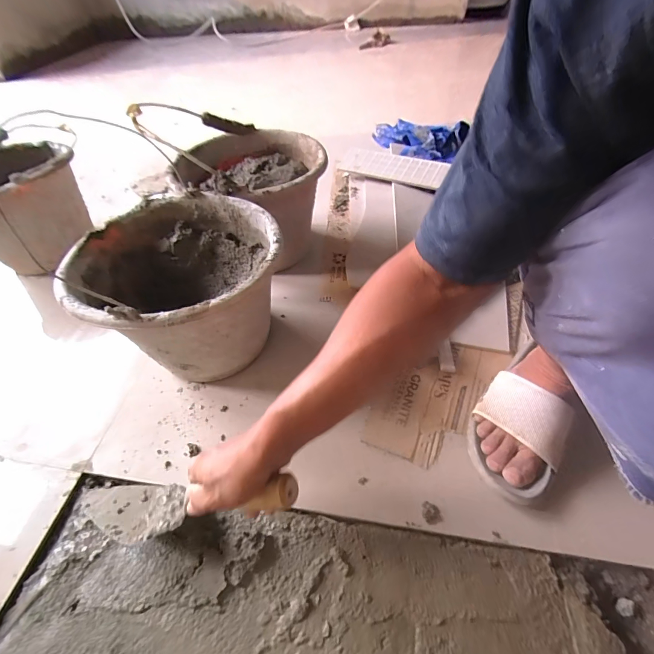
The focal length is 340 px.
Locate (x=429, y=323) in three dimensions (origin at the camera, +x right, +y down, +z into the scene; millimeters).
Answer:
(81, -3, 269)

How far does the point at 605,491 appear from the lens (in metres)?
0.411

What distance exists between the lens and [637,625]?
0.367m

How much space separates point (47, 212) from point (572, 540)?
101.5cm

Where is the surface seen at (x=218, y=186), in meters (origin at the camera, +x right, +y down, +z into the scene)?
(-0.168, -0.216, 0.526)

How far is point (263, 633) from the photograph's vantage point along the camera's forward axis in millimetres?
353

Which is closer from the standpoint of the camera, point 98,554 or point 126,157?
point 98,554

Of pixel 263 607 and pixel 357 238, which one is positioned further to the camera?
pixel 357 238

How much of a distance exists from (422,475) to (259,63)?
7.441 ft

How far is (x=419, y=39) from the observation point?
1809mm

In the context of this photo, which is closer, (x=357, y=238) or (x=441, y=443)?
(x=441, y=443)

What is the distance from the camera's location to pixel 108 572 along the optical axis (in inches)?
15.54

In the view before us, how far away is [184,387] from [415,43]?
2138mm

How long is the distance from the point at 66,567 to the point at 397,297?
1.603ft

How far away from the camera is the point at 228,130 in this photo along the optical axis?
67.7cm

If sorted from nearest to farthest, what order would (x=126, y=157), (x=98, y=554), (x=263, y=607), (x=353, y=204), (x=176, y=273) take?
(x=263, y=607)
(x=98, y=554)
(x=176, y=273)
(x=353, y=204)
(x=126, y=157)

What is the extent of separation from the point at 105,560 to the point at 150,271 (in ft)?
1.304

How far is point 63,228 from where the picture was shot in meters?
0.732

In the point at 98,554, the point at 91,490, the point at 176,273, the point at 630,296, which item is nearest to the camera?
the point at 630,296

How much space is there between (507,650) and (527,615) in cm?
3.8

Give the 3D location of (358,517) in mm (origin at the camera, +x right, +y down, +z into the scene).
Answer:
(39, 234, 418)

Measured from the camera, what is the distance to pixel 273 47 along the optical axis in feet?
6.546

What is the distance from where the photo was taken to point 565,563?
384 millimetres
